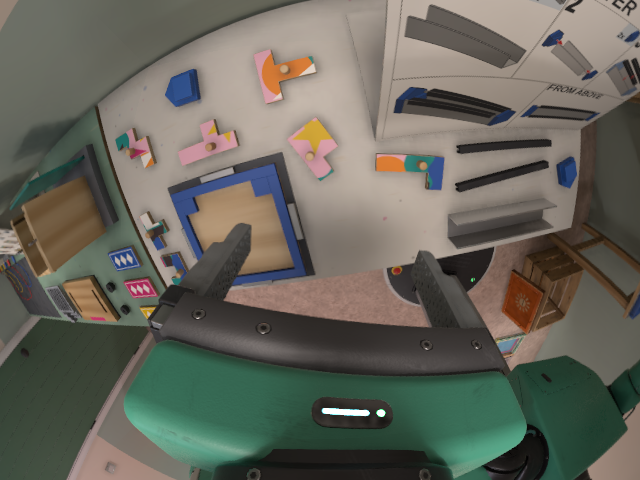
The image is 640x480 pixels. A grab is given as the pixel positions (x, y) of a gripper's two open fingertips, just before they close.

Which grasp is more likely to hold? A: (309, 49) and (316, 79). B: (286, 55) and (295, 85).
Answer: B

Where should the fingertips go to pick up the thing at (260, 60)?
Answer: [[254, 76], [319, 70]]

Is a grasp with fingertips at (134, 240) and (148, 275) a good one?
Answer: No

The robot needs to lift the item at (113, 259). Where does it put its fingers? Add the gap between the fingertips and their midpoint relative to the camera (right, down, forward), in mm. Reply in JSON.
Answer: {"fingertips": [[118, 243], [132, 271]], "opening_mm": 72, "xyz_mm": [-434, 40, 449]}

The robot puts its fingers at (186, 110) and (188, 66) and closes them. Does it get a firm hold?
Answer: Yes

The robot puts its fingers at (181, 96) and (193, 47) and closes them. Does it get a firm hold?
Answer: No

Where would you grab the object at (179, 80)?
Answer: [[178, 113], [188, 64]]

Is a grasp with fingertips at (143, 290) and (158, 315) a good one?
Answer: No

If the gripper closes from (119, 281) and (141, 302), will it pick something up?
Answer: No

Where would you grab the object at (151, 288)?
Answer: [[133, 274], [148, 299]]

